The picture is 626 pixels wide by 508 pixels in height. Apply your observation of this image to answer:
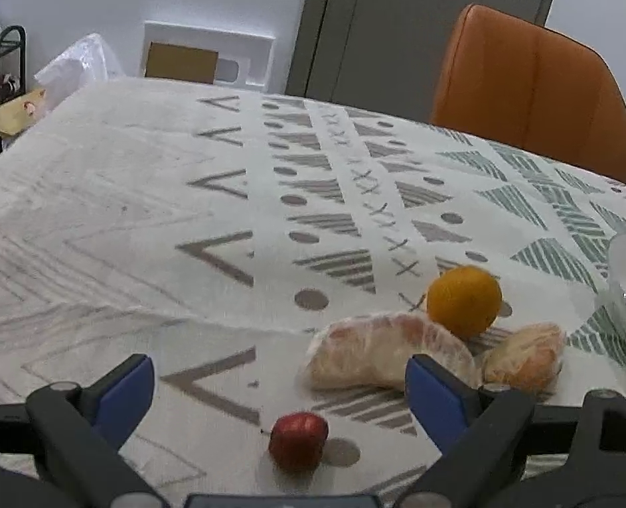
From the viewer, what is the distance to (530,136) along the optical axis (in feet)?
2.82

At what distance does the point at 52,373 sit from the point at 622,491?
0.20 m

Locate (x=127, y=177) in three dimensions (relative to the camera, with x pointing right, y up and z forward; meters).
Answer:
(-0.129, 0.054, 0.326)

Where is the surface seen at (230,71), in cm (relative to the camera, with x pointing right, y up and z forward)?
(-28.9, 64.7, 165.2)

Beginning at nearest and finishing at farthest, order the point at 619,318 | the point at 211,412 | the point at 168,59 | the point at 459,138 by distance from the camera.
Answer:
the point at 211,412 → the point at 619,318 → the point at 459,138 → the point at 168,59

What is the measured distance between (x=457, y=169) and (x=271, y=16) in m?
1.36

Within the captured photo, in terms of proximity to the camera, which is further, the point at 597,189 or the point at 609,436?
the point at 597,189

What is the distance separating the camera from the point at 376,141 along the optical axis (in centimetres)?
48.0

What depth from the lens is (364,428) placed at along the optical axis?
20.9cm

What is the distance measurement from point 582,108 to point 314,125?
656 millimetres

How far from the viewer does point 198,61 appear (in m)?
1.60

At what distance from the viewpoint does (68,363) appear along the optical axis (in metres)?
0.19

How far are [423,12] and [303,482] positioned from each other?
175.1 cm

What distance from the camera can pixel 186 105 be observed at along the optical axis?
46.0 centimetres

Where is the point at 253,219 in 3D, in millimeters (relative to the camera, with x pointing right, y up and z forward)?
(-38, 22, 313)

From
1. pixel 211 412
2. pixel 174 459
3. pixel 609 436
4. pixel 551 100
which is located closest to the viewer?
pixel 609 436

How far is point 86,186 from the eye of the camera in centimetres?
30.4

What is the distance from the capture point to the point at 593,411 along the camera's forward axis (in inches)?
3.35

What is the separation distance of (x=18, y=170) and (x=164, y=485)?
25.5cm

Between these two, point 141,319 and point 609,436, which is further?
point 141,319

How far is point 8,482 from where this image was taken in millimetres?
56

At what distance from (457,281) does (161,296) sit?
0.16 meters

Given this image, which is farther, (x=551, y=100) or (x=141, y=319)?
(x=551, y=100)
